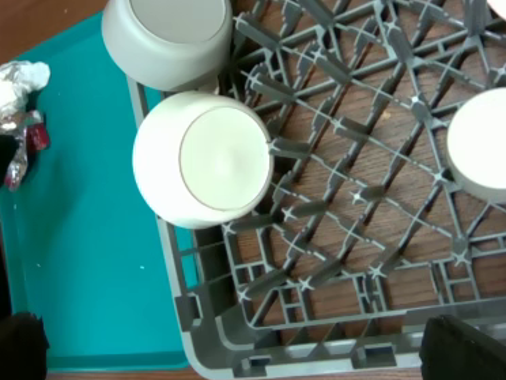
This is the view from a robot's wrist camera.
In reality, the small white cup at (201, 154) is 109 millimeters wide.
